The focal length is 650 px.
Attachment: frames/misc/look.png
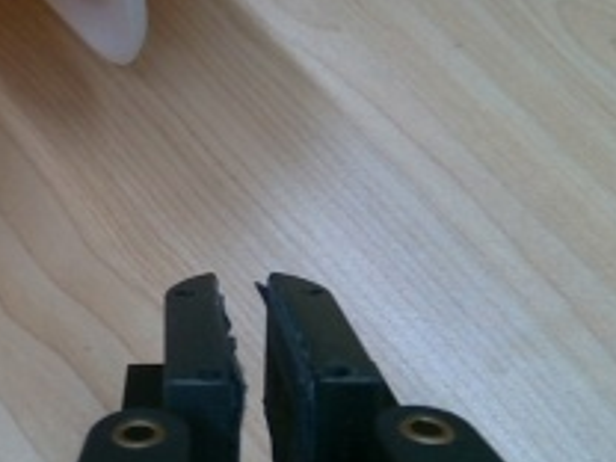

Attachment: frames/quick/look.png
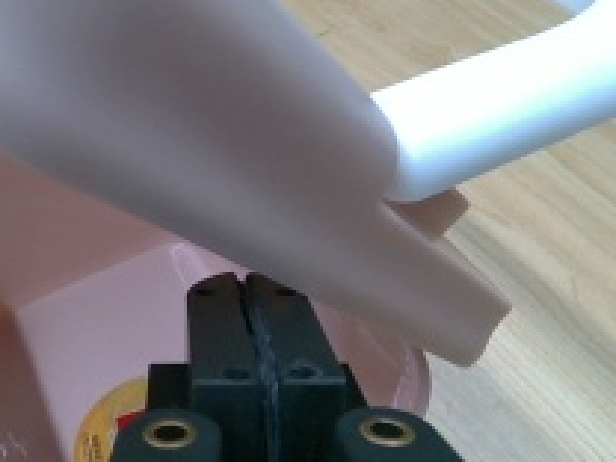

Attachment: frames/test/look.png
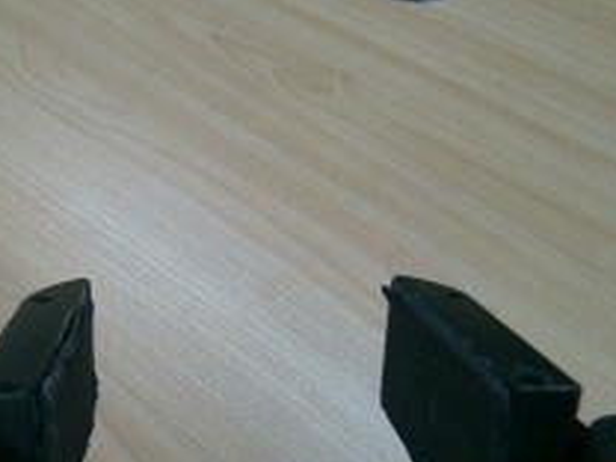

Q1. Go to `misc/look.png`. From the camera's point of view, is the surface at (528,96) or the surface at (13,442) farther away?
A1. surface at (528,96)

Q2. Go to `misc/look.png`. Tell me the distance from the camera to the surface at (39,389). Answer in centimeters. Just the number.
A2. 14.9

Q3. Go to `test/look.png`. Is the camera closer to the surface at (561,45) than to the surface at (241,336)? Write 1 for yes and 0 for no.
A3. 0

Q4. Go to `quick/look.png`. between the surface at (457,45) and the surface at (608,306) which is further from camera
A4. surface at (457,45)

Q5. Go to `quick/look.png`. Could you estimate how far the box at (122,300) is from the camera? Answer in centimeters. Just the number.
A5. 34.0

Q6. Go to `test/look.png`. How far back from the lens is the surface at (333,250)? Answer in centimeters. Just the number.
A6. 24.6

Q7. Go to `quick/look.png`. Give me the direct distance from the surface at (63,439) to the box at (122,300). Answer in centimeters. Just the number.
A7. 8.4

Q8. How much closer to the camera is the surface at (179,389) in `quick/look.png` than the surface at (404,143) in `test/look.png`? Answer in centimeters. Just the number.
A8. 19.7

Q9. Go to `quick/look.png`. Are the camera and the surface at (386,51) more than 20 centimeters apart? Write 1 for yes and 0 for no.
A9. 1

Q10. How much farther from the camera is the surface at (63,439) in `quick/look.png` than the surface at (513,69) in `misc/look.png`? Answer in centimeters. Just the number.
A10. 8.0

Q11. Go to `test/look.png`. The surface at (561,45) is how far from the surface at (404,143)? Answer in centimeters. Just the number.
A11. 9.9

